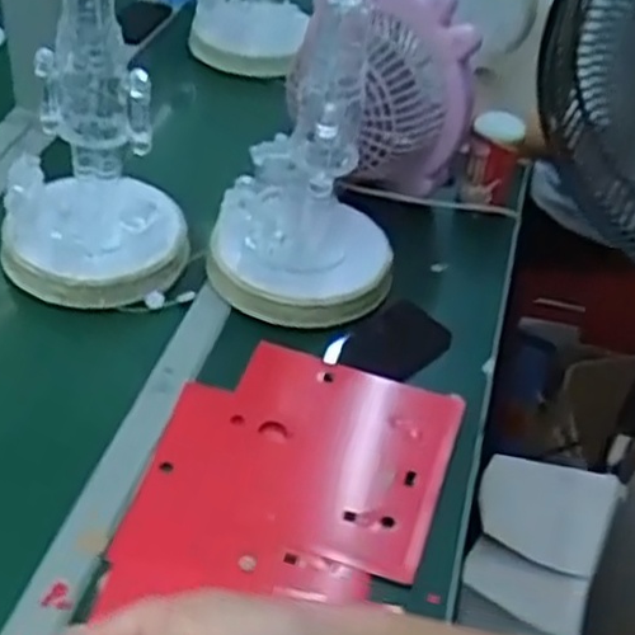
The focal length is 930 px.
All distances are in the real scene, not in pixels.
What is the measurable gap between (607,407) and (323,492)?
1.973 feet

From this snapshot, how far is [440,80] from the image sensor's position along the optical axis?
108.3cm

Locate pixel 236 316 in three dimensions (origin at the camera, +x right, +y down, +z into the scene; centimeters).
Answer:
(-9.1, -0.1, 105.3)

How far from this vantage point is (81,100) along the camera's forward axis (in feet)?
3.312

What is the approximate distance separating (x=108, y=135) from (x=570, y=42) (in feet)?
1.803

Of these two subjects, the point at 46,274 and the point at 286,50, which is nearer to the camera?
the point at 46,274

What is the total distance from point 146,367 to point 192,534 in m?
0.361

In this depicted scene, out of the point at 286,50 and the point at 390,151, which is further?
the point at 286,50

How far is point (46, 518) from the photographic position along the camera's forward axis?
1.211m

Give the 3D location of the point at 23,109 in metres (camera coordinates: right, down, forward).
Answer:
(-0.431, -0.304, 1.353)

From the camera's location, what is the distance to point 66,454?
1.177 meters

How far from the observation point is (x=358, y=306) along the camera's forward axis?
3.390 ft

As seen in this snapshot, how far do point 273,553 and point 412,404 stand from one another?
22.9cm

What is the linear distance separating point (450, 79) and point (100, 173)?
41.9cm

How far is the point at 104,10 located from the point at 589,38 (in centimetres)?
52.4

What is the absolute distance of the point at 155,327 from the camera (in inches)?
43.23

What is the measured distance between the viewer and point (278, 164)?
3.621ft

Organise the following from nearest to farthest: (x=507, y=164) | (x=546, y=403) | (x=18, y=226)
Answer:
(x=18, y=226)
(x=507, y=164)
(x=546, y=403)

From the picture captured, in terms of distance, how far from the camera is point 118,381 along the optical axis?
1.143 metres

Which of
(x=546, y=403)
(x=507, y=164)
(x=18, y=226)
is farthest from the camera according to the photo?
(x=546, y=403)

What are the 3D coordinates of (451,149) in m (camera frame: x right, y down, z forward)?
(0.164, -0.206, 1.149)

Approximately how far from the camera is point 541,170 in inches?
58.63

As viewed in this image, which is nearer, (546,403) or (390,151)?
(390,151)
